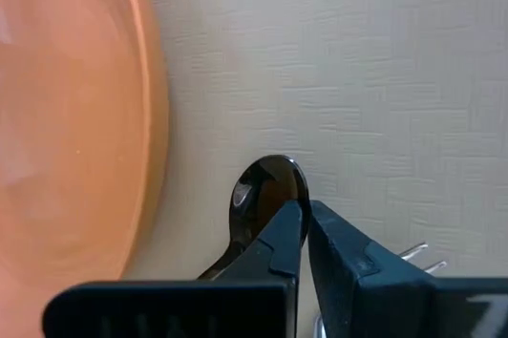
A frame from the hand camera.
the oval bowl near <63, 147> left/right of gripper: left
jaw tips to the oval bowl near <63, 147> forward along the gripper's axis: 63mm
